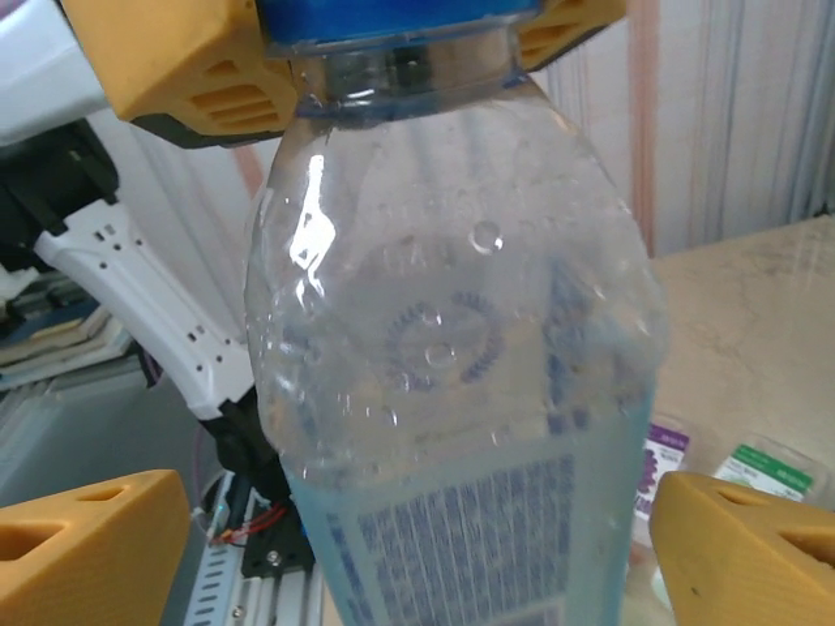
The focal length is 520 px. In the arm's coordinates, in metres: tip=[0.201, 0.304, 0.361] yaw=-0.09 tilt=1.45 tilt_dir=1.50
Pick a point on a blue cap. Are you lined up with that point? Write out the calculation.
Blue cap: at (294, 22)
Spot straight below the gripper: (418, 495)
Error right in the image ≈ 0.003 m
Error up in the image ≈ 0.000 m
Image right, in the arm's axes = (cos(yaw), sin(yaw)) = (cos(-0.09), sin(-0.09)) = (0.996, -0.090)
Image up, in the arm's axes = (-sin(yaw), cos(yaw)) = (0.090, 0.996)
Move = error right × image right + error up × image up = 0.003 × (0.996, -0.090) + 0.000 × (0.090, 0.996) = (0.003, 0.000) m
New position = tip + move = (0.201, 0.304) + (0.003, 0.000) = (0.204, 0.304) m
Length of the move = √(0.003² + 0.000²) = 0.003 m
Lined up (within 0.02 m)? 0.003 < 0.02, so yes
